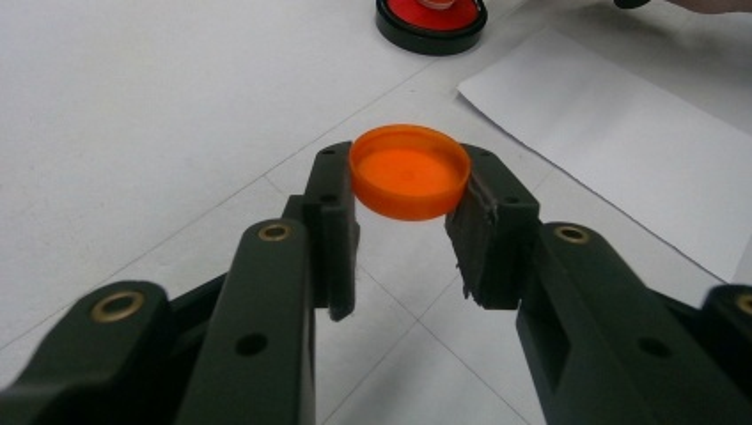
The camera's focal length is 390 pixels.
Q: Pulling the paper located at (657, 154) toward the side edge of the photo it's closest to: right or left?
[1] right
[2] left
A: 1
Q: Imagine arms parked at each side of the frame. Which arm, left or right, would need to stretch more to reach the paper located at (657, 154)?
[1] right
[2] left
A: 2
